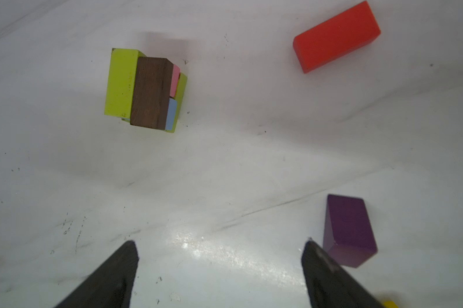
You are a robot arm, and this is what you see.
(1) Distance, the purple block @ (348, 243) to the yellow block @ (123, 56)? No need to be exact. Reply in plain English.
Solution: In the real scene, the purple block @ (348, 243) and the yellow block @ (123, 56) are separated by 24 centimetres, point to point.
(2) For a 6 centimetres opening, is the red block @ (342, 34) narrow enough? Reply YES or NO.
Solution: YES.
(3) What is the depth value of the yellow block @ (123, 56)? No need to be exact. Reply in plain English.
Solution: The distance between the lens and the yellow block @ (123, 56) is 18 centimetres.
